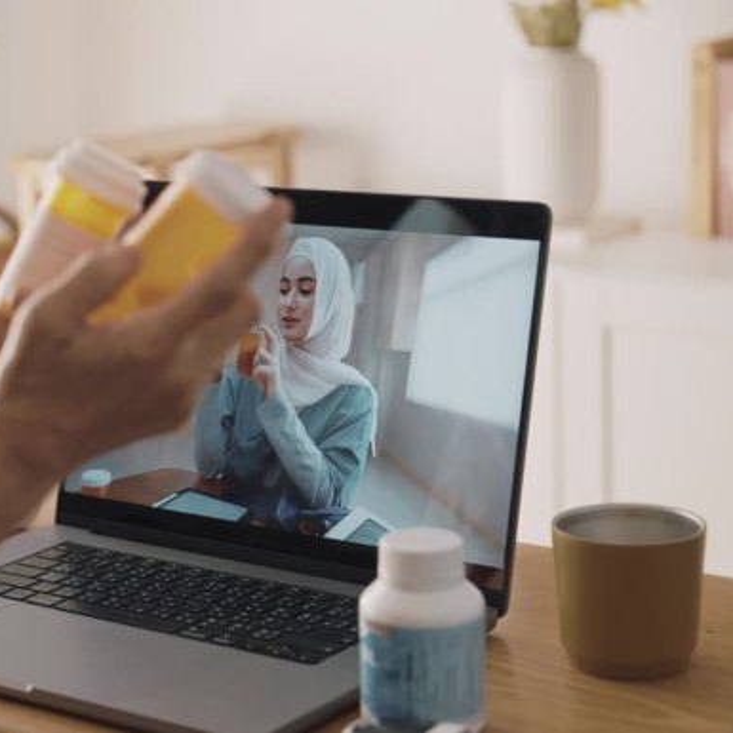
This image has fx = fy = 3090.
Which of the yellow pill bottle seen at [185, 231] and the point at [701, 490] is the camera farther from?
The point at [701, 490] is further.
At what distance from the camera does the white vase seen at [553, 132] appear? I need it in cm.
Approximately 333.9 centimetres.
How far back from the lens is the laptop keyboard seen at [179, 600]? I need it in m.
The laptop keyboard seen at [179, 600] sits about 1.773 metres away.
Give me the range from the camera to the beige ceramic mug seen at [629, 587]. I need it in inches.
That's 64.4 inches.
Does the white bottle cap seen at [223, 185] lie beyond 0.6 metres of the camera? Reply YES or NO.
YES
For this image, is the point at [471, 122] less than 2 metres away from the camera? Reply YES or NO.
NO
